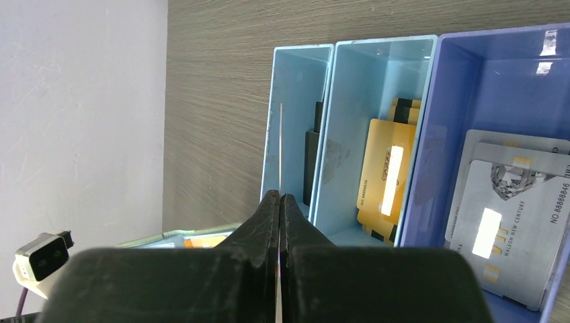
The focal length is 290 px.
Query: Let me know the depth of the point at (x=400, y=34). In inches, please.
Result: 9.8 in.
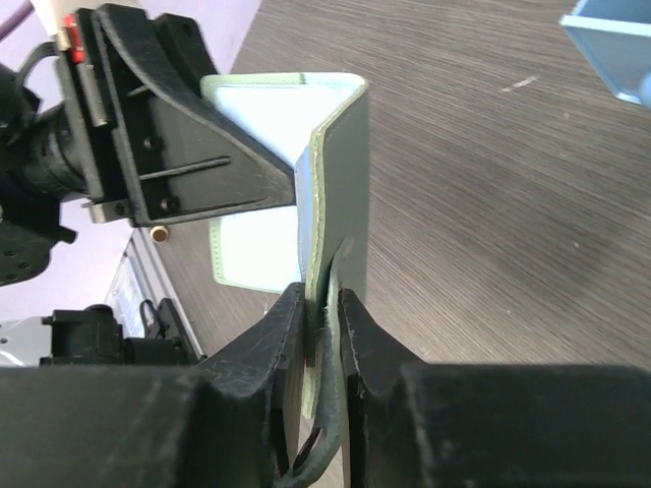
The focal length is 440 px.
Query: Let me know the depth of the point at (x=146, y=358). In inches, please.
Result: 19.1 in.
